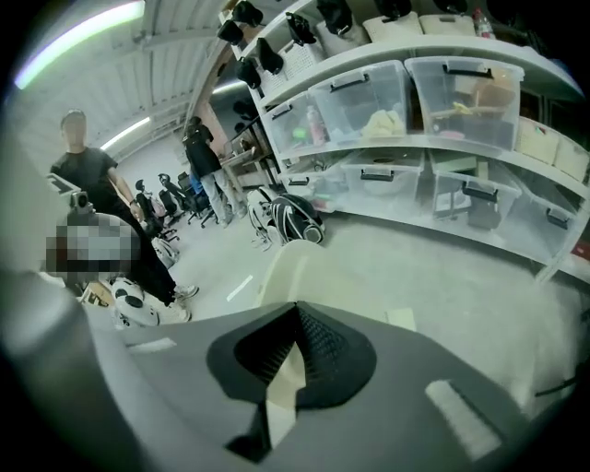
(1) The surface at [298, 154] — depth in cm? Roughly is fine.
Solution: 88
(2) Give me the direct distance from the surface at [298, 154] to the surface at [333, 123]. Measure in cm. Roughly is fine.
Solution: 36
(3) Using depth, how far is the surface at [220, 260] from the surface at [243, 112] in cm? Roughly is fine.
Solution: 160
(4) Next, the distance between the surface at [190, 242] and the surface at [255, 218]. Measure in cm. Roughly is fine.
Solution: 158
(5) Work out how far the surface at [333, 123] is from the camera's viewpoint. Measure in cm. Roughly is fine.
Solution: 56
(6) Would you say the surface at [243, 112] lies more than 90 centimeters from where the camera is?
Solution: yes
